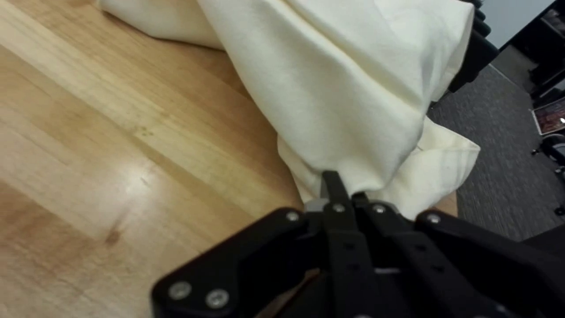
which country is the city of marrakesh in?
marrakesh is in morocco.

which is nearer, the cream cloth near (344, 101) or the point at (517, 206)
The cream cloth near (344, 101)

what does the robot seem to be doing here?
it seems to be grabbing or moving a piece of cream fabric.

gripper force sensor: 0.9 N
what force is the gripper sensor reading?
0.9 N

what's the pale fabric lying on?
it's lying on a wooden tabletop.

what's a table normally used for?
putting things on or working at

